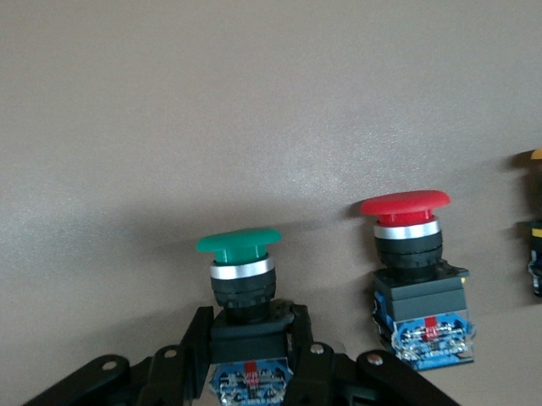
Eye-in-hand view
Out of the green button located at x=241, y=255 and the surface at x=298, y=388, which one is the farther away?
It would be the green button located at x=241, y=255.
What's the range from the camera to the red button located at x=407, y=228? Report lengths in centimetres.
14.2 cm.
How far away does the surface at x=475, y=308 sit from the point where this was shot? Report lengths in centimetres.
It's about 17.0 cm away.
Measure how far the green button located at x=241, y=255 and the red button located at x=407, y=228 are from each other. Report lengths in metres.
Around 0.073 m, point to point.
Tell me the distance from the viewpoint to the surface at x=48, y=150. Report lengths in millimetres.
It's roughly 168 mm from the lens.
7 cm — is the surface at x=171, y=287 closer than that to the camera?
No
